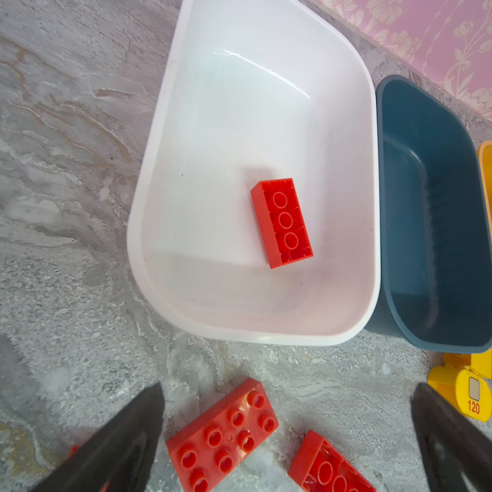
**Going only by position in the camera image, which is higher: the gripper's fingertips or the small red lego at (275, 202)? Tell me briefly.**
In the camera image, the small red lego at (275, 202) appears higher than the gripper's fingertips.

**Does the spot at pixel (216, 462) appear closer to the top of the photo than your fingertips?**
No.

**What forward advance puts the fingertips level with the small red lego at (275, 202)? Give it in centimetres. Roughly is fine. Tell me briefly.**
16 centimeters more.

